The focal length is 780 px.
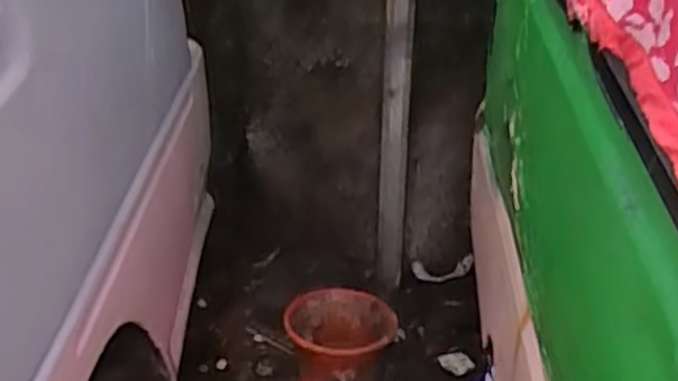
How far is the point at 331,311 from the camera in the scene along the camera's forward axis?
76.09 inches

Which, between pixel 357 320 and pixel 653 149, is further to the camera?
pixel 357 320

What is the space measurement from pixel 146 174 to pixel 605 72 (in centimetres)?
57.7

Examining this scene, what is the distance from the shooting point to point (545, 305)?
2.996 ft

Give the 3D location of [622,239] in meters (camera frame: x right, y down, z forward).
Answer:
(0.235, 0.041, 0.652)

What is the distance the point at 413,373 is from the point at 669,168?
139.0 centimetres

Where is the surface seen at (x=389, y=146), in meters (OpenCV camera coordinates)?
(0.130, -0.111, 2.014)

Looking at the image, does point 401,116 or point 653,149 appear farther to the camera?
point 401,116

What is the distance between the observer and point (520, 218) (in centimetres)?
102.5

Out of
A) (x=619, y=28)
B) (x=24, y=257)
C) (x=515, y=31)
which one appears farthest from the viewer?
(x=515, y=31)

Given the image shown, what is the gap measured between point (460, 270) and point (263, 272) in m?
0.552

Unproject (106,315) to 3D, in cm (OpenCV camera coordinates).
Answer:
(-31.8, 17.1, 106.1)

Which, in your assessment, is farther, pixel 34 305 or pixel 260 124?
pixel 260 124

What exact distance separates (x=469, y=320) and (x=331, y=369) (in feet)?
1.442

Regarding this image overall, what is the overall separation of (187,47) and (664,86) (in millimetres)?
1215

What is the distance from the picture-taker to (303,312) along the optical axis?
190.5 cm

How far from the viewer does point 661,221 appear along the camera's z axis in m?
0.583

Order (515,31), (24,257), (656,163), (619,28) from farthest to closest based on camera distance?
1. (515,31)
2. (24,257)
3. (619,28)
4. (656,163)

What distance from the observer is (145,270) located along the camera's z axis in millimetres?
1218

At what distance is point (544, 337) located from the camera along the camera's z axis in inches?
35.60

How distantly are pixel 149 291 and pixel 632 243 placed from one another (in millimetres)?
827

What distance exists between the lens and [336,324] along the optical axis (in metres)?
1.912

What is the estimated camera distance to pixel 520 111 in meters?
1.067
